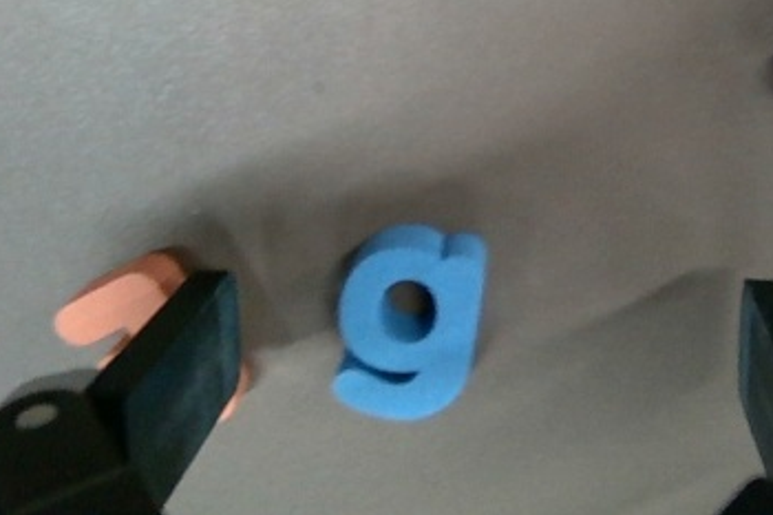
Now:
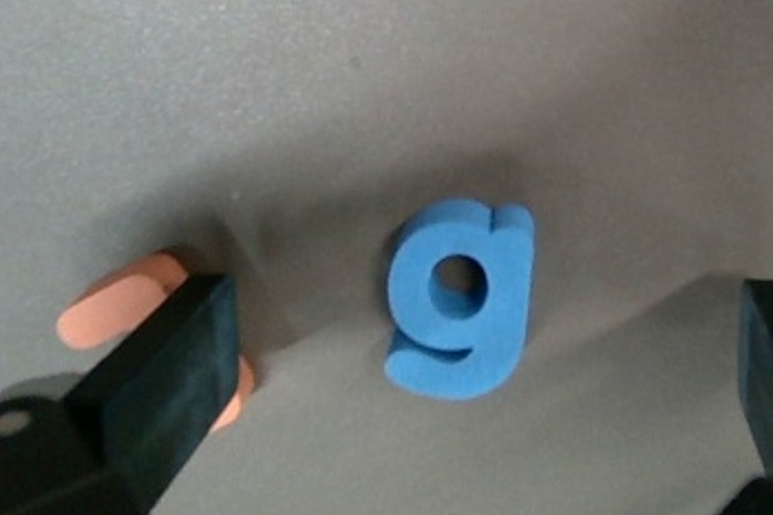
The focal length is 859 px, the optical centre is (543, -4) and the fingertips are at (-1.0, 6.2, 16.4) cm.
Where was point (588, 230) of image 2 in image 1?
[540, 258]
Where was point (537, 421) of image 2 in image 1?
[493, 430]
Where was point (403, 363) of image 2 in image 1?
[350, 383]
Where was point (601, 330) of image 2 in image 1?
[550, 354]
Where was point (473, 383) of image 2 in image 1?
[418, 405]
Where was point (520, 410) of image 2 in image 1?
[476, 420]
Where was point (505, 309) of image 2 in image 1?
[453, 334]
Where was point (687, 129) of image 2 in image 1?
[639, 167]
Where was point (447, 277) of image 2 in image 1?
[398, 301]
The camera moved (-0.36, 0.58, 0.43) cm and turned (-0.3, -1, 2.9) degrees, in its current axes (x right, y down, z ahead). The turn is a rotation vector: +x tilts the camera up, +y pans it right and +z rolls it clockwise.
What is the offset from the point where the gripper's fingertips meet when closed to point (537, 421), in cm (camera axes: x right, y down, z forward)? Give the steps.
Match in image 1: (493, 430)
Lens distortion: small
Corrected for the turn = (493, 430) rotated by (0.3, 1, -2.9) degrees = (530, 426)
Disparity in x = 530 - 537 = -7 px, too small to triangulate
Estimated depth ≈ 15.5 cm
Right of the camera = (x - centre x) * depth / focal length = (537 - 543) * 15.5 / 859 = -0.1 cm
Down from the camera = (y - centre y) * depth / focal length = (421 - (-4)) * 15.5 / 859 = 7.7 cm
Offset = (right, down, depth) - fingertips = (-0.1, 7.7, 15.5) - (-1.0, 6.2, 16.4) = (0.9, 1.5, -0.9) cm
If I closed now, would that point be between the fingertips? maybe
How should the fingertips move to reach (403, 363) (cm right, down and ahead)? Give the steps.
Match in image 1: (350, 383)
Lens distortion: small
Corrected for the turn = (350, 383) rotated by (0.3, 1, -2.9) degrees = (386, 385)
Disparity in y = 385 - 363 = 22 px
Pixels from centre = 385 - (-4) = 389 px
Depth = (focal length * move down - pixels from centre * move ahead) / disparity = (859 * 0.58 - 389 * 0.43) / 22 = (498.22 - 167.27) / 22 = 330.95 / 22 = 15.0 cm
Right of the camera = (x - centre x) * depth / focal length = (403 - 543) * 15.0 / 859 = -2.4 cm
Down from the camera = (y - centre y) * depth / focal length = (363 - (-4)) * 15.0 / 859 = 6.4 cm
Offset = (right, down, depth) - fingertips = (-2.4, 6.4, 15.0) - (-1.0, 6.2, 16.4) = (-1.4, 0.2, -1.4) cm
If I closed now, would that point be between the fingertips? yes
